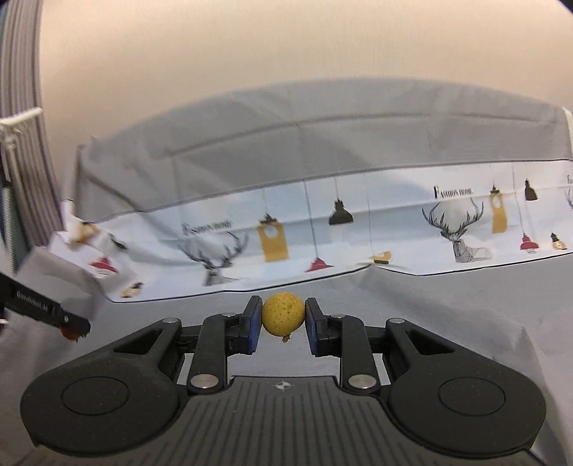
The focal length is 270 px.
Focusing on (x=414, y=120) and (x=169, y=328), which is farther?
(x=414, y=120)

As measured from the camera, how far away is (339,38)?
0.60 meters

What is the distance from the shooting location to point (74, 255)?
19.27 inches

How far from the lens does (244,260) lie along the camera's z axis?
657mm

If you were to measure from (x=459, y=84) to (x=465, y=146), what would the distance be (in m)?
0.18

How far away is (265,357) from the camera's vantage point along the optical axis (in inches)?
15.79

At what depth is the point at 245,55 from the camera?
2.086 feet

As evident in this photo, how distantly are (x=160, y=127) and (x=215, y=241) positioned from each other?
33.2cm

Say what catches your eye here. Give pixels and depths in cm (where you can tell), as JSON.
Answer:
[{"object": "tomato", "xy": [70, 334]}, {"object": "beige wall", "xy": [287, 43], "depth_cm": 61.6}, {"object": "small yellow round fruit", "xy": [283, 318], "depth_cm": 12.4}]

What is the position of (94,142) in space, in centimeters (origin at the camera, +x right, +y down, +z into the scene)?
(-58.4, -30.1, 63.2)

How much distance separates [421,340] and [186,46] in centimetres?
90.3

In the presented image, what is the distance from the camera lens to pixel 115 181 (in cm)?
61.8

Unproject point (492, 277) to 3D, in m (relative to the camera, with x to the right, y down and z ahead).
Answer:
(0.456, 0.080, 0.454)

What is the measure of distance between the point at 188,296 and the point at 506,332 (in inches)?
24.70

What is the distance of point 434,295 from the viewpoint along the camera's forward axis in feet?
1.35

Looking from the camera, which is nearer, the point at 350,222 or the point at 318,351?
the point at 318,351

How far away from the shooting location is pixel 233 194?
2.016ft

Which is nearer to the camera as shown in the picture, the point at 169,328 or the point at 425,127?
the point at 169,328
